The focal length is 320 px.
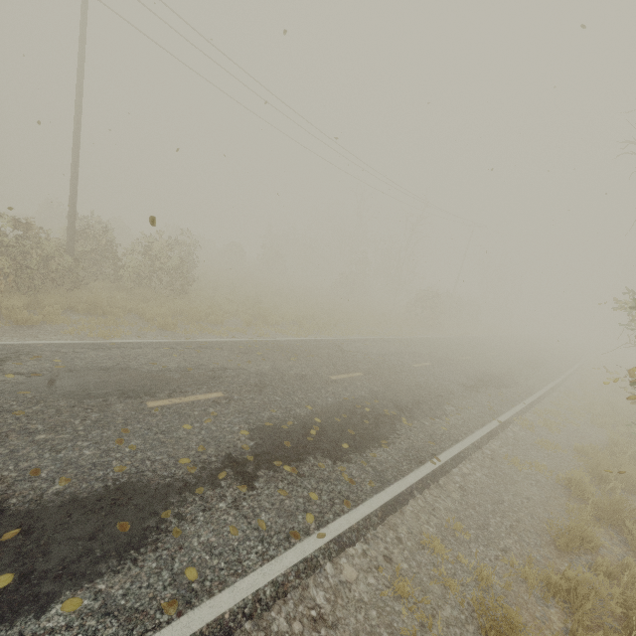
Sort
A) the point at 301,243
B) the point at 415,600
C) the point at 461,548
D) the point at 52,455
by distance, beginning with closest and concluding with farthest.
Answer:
the point at 415,600 < the point at 52,455 < the point at 461,548 < the point at 301,243

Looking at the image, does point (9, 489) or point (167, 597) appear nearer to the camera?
point (167, 597)

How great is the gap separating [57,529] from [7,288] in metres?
10.1

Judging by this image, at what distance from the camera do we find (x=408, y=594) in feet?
12.4

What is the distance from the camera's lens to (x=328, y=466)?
5.49 m

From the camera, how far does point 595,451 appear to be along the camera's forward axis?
870 cm

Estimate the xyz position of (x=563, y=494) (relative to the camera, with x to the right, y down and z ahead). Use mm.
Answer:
(5326, 3820, 6887)

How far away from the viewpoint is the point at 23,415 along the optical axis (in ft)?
15.6

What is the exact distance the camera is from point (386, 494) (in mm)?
5250

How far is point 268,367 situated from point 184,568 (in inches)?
229

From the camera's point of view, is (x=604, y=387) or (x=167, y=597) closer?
(x=167, y=597)

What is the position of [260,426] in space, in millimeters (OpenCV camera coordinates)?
(-1087, 2071, 6051)

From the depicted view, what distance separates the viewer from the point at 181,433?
17.3 feet

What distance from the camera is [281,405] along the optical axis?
23.0 ft

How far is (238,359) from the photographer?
9.09 meters

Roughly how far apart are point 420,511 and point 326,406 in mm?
2926

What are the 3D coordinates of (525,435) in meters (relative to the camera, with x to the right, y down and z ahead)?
(6.17, 3.51, 9.48)

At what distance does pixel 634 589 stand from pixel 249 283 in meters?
23.9

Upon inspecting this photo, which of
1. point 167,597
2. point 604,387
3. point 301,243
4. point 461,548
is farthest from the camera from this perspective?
point 301,243

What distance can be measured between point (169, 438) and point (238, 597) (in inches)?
102

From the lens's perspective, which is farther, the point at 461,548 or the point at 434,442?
the point at 434,442

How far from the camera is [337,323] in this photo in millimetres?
18047

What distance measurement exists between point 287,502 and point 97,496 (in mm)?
2369
